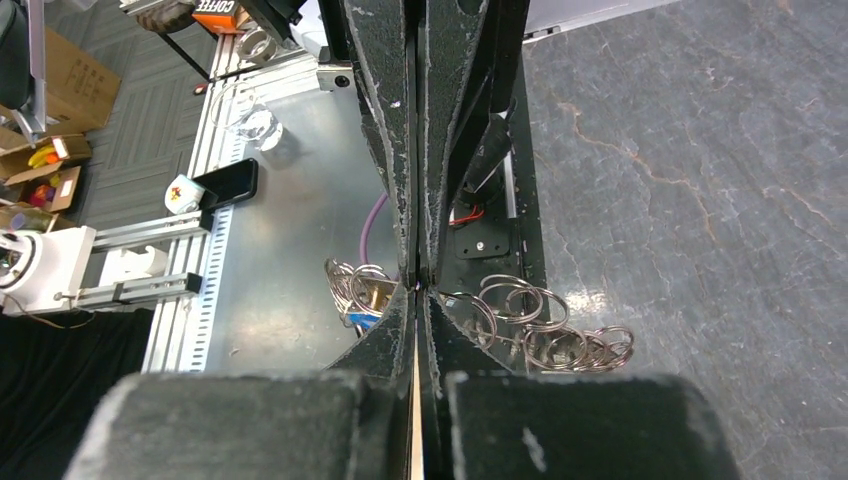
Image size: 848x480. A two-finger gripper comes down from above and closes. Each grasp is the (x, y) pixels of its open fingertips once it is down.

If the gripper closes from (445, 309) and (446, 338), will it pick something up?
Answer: No

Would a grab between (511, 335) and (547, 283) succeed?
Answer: Yes

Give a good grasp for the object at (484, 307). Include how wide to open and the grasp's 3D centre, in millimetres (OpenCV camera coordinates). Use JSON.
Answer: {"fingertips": [[504, 298], [504, 336]], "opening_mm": 45, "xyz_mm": [97, 90, 509]}

